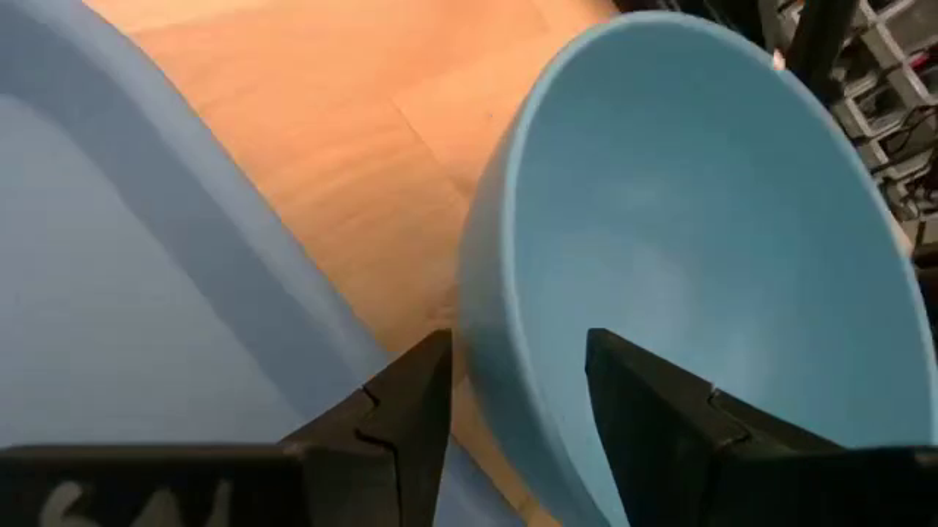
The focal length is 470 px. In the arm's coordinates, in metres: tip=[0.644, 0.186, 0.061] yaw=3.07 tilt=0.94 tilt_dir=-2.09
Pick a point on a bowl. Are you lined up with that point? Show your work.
Bowl: pixel (689, 251)
Where the gripper would land if lowered straight down: (443, 379)
Gap right in the image: about 0.082 m
Gap up in the image: about 0.048 m
Image right, in the arm's axes = (cos(yaw), sin(yaw)) = (cos(3.07), sin(3.07)) = (-0.997, 0.072)
Image up, in the arm's axes = (-sin(yaw), cos(yaw)) = (-0.072, -0.997)
Move = gap right * image right + gap up * image up = 0.082 * (-0.997, 0.072) + 0.048 * (-0.072, -0.997) = (-0.085, -0.042) m
New position = tip + move = (0.644, 0.186) + (-0.085, -0.042) = (0.559, 0.144) m
Length of the move = sqrt((-0.085)^2 + (-0.042)^2) = 0.095 m
Lined up (within 0.02 m)? 0.095 >= 0.02, so no
